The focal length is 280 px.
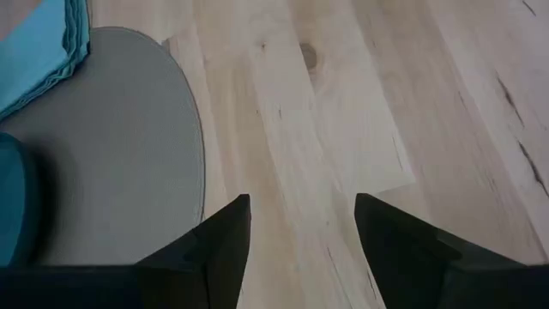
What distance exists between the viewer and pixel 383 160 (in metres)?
0.177

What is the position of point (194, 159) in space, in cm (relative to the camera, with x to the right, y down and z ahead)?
(-7.0, 0.2, 23.6)

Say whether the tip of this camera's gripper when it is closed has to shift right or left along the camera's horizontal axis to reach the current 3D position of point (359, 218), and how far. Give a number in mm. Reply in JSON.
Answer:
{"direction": "right", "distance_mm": 20}

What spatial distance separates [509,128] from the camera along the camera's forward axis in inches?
6.06

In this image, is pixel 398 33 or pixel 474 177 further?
pixel 398 33

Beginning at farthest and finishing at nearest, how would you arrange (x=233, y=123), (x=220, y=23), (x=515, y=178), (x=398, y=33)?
(x=220, y=23) → (x=233, y=123) → (x=398, y=33) → (x=515, y=178)

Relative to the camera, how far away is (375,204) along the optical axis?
92 millimetres

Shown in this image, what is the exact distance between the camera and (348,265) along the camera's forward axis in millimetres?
174

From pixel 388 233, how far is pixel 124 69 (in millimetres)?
310

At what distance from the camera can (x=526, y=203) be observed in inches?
5.72

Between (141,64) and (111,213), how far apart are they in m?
0.151

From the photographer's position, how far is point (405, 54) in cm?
18.3

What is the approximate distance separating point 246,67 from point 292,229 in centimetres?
13.6

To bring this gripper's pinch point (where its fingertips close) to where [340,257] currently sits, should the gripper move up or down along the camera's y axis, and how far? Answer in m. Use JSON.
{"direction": "down", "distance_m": 0.045}

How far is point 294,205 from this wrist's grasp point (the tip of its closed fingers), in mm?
87

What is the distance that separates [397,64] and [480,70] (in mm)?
47

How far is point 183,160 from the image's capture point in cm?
24.1

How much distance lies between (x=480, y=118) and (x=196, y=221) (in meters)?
0.209

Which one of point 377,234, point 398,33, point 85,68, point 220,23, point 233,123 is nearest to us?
point 377,234

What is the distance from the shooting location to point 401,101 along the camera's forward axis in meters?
0.179

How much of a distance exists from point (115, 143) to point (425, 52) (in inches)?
11.14

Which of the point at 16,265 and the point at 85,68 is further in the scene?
the point at 85,68

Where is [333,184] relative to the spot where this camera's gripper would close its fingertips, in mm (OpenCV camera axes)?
(28, 0, 78)

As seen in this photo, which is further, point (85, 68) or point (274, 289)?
point (85, 68)

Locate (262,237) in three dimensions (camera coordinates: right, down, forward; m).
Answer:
(-0.010, 0.058, 0.200)

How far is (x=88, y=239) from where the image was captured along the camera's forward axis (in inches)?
10.68

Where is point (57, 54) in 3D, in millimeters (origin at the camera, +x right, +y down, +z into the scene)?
(-247, -115, 309)
